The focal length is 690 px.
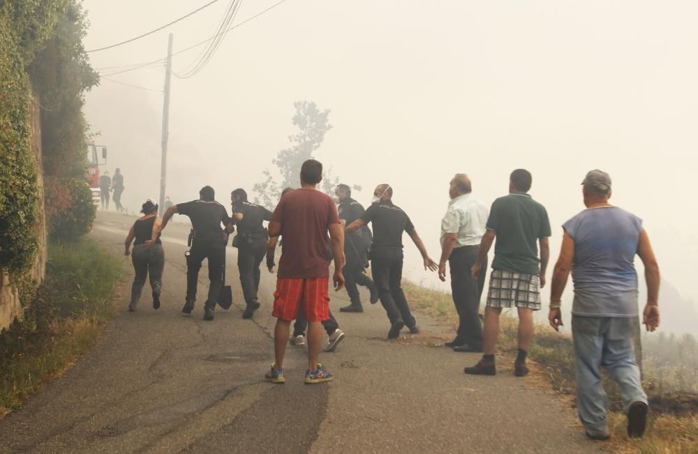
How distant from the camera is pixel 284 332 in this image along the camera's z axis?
20.5ft

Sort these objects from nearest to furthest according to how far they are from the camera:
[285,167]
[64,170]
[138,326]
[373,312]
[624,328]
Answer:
[624,328] < [138,326] < [373,312] < [64,170] < [285,167]

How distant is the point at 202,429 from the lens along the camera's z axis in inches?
193

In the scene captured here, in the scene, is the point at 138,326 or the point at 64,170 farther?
the point at 64,170

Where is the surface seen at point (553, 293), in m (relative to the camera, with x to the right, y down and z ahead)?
(1.58, 0.52, 5.30)

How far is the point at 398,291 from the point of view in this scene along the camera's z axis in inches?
365

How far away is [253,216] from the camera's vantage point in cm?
1041

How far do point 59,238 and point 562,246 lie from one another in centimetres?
1282

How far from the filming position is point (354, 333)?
378 inches

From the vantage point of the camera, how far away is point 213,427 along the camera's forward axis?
16.3ft

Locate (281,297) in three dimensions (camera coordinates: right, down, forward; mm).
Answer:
(-613, 642, 6258)

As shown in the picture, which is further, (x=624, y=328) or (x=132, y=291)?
(x=132, y=291)

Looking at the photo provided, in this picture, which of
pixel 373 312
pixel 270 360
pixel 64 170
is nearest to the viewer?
pixel 270 360

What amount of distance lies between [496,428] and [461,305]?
3240 millimetres

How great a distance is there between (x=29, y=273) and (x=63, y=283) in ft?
6.59

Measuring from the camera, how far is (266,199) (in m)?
52.5

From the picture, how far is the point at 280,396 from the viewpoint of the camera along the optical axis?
5852mm

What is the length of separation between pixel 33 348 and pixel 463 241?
5011mm

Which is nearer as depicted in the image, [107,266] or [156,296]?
[156,296]

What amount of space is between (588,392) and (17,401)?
4.52m

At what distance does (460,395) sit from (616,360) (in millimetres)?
1572

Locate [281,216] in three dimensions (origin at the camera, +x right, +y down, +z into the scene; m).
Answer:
(-0.62, -0.10, 6.34)

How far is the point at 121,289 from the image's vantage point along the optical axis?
41.1ft
